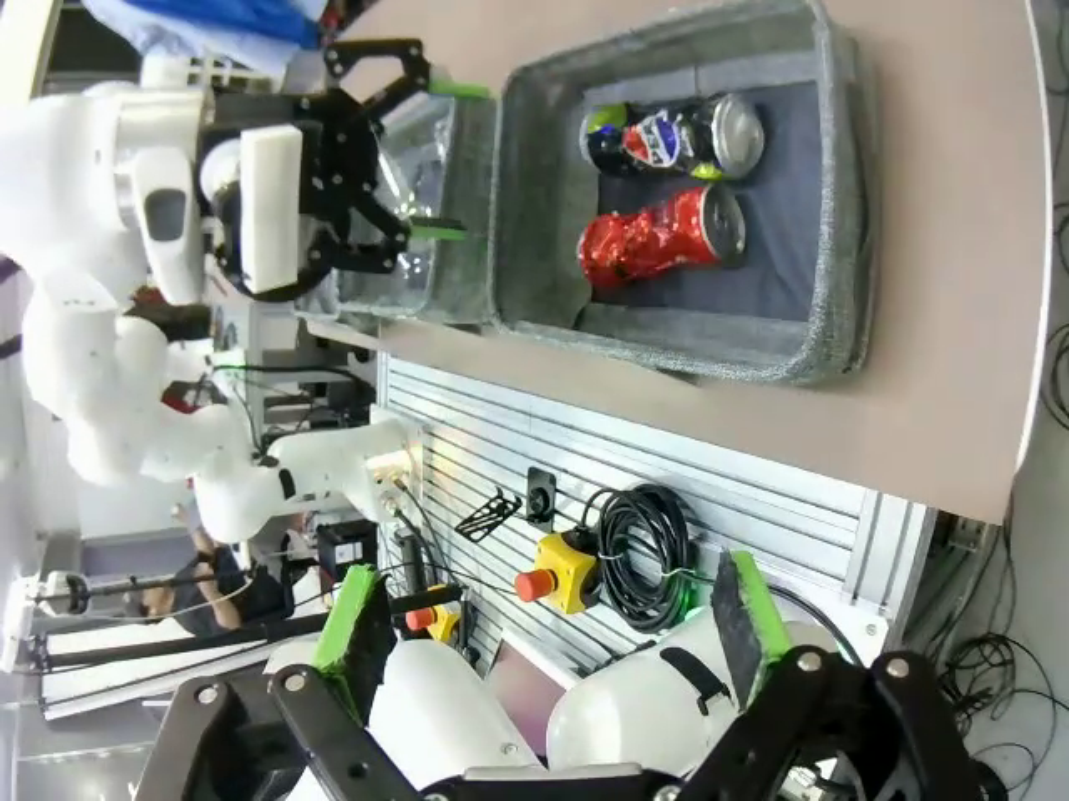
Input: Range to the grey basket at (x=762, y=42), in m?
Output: 0.322 metres
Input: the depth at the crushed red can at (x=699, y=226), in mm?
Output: 365 millimetres
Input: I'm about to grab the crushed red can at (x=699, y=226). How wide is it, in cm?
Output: 4.6 centimetres
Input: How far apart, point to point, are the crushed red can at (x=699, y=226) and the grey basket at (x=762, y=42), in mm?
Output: 134 millimetres
